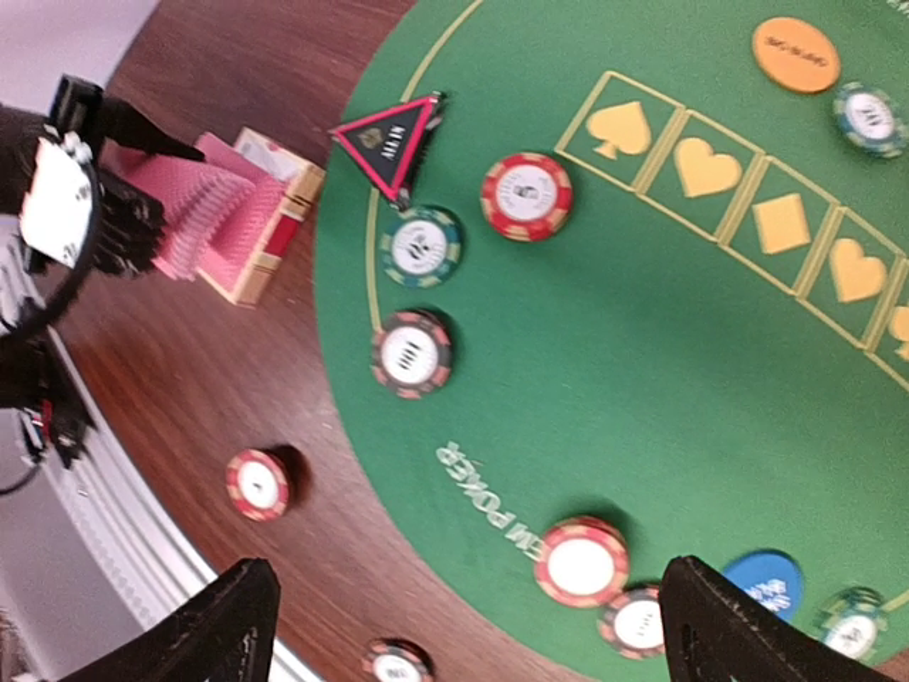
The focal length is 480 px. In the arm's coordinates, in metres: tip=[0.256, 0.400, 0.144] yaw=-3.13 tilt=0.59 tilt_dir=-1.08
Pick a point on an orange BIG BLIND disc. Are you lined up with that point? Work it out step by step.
Orange BIG BLIND disc: pixel (793, 53)
Where the gripper would land: (551, 482)
Gap right in the image ≈ 0.148 m
Gap up in the image ≈ 0.209 m
Image right, in the arm's axes = (cos(yaw), sin(yaw)) = (cos(-3.13), sin(-3.13)) = (-1.000, -0.012)
Image up, in the arm's axes = (-sin(yaw), cos(yaw)) = (0.012, -1.000)
Move = gap right × image right + gap up × image up = 0.148 × (-1.000, -0.012) + 0.209 × (0.012, -1.000) = (-0.145, -0.211) m
Target = tip + move = (0.256, 0.400) + (-0.145, -0.211) = (0.111, 0.189) m
Distance to move = √((-0.145)² + (-0.211)²) = 0.256 m
Lined up (within 0.02 m)? 0.256 ≥ 0.02, so no
